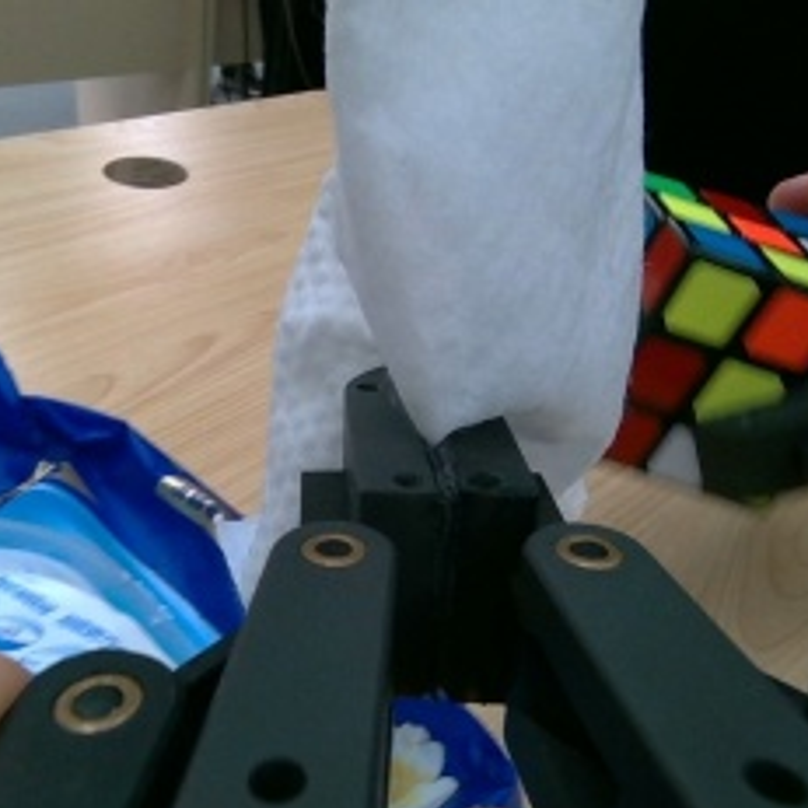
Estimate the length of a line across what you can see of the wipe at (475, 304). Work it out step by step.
Physical span ≈ 5.7 cm
Edge pixels: (296, 274), (634, 331)
Span in the image = √((634 - 296)² + (331 - 274)²) = 343 px
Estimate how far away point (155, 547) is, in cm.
19.9
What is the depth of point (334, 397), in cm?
12.9
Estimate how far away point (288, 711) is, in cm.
5.5
